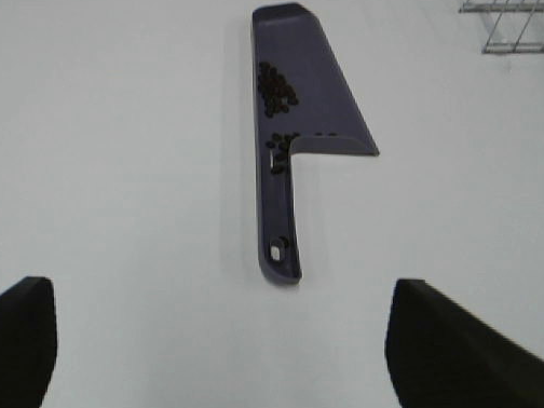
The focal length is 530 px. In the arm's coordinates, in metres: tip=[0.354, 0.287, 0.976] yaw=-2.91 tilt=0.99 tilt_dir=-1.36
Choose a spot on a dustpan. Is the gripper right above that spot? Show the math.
Dustpan: pixel (307, 70)
Going straight down, the gripper lands: below the picture
Offset right in the picture ~ 0.085 m
Offset up in the picture ~ 0.305 m
Picture right, in the arm's axes = (cos(yaw), sin(yaw)) = (cos(-2.91), sin(-2.91)) = (-0.973, -0.230)
Picture up, in the arm's axes = (-sin(yaw), cos(yaw)) = (0.230, -0.973)
Move = offset right * picture right + offset up * picture up = 0.085 * (-0.973, -0.230) + 0.305 * (0.230, -0.973) = (-0.013, -0.316) m
Target = tip + move = (0.354, 0.287) + (-0.013, -0.316) = (0.341, -0.029) m
Length of the move = sqrt((-0.013)**2 + (-0.316)**2) = 0.316 m
Lined up (within 0.02 m)? 0.316 >= 0.02, so no
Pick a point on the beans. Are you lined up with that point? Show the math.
Beans: pixel (276, 90)
Going straight down, the gripper lands: below the picture
Offset right in the picture ~ 0.057 m
Offset up in the picture ~ 0.277 m
Picture right, in the arm's axes = (cos(yaw), sin(yaw)) = (cos(-2.91), sin(-2.91)) = (-0.973, -0.230)
Picture up, in the arm's axes = (-sin(yaw), cos(yaw)) = (0.230, -0.973)
Move = offset right * picture right + offset up * picture up = 0.057 * (-0.973, -0.230) + 0.277 * (0.230, -0.973) = (0.008, -0.283) m
Target = tip + move = (0.354, 0.287) + (0.008, -0.283) = (0.362, 0.004) m
Length of the move = sqrt(0.008**2 + (-0.283)**2) = 0.283 m
Lined up (within 0.02 m)? 0.283 >= 0.02, so no
